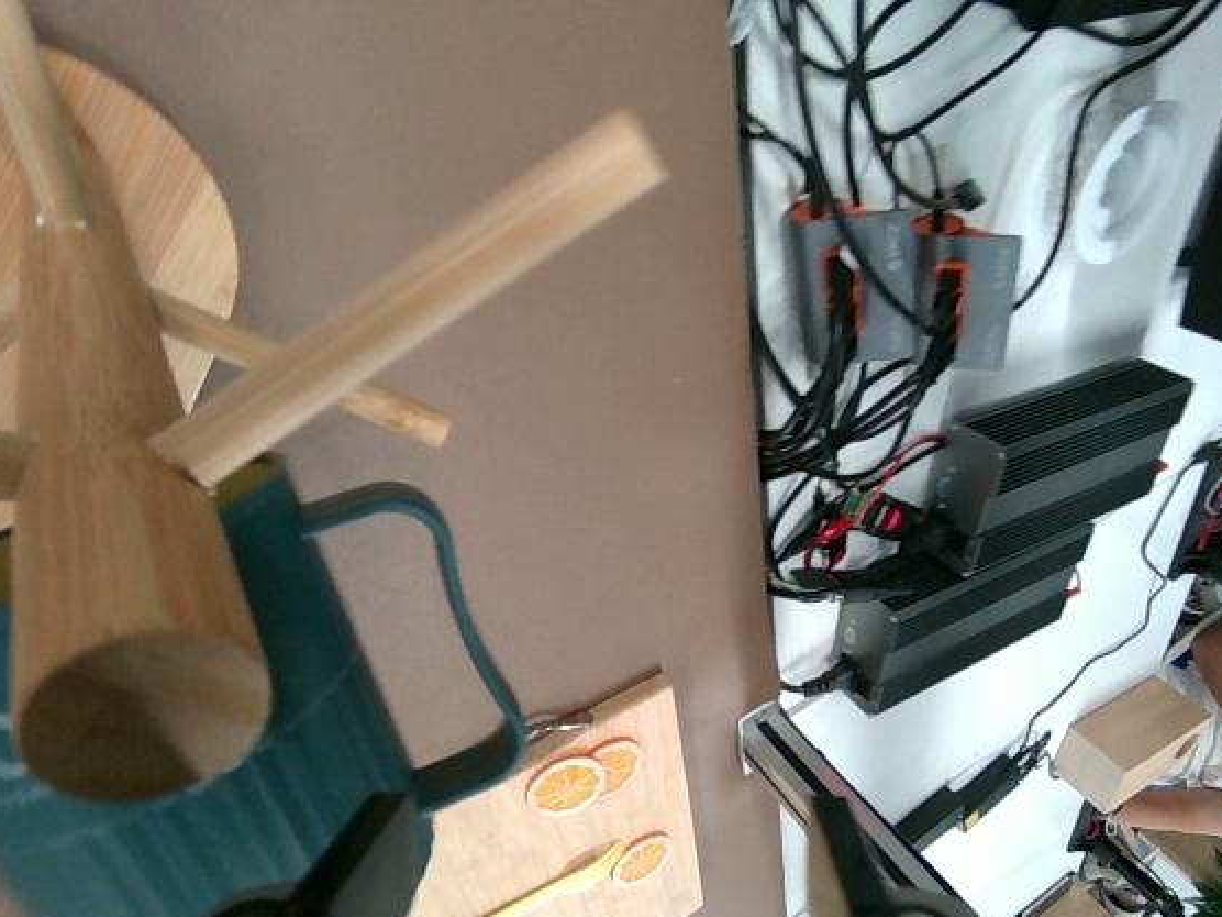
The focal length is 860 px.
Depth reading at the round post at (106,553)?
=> about 93 mm
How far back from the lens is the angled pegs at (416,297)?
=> about 106 mm
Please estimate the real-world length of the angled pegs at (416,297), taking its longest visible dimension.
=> about 76 mm
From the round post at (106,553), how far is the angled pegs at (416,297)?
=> about 46 mm
